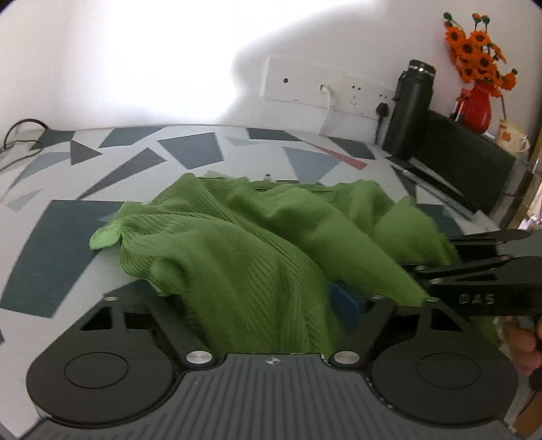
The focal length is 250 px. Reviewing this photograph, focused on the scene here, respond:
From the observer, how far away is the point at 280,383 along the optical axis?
0.167 ft

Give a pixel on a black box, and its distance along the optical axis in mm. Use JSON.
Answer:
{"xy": [467, 159], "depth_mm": 433}

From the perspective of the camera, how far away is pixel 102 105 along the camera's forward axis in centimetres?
37.5

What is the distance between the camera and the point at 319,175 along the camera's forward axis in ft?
1.145

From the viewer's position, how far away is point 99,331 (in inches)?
2.38

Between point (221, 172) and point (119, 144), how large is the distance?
0.654 ft

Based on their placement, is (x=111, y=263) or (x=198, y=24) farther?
(x=198, y=24)

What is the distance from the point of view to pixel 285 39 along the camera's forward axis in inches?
15.78

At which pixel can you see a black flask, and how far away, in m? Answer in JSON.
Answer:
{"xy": [412, 108], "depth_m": 0.466}

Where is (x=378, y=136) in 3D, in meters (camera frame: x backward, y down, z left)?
(-0.576, -0.224, -0.276)

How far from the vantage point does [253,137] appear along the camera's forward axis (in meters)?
0.436

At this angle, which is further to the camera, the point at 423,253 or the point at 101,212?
the point at 101,212

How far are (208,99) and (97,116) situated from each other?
239 millimetres

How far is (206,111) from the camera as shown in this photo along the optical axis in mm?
454

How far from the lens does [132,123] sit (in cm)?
42.0

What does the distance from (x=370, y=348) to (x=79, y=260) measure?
20.0cm

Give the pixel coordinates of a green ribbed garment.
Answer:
(237, 244)

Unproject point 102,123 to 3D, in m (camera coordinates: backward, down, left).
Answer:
(-0.397, -0.203, 0.342)

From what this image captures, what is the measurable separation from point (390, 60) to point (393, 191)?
37.5cm
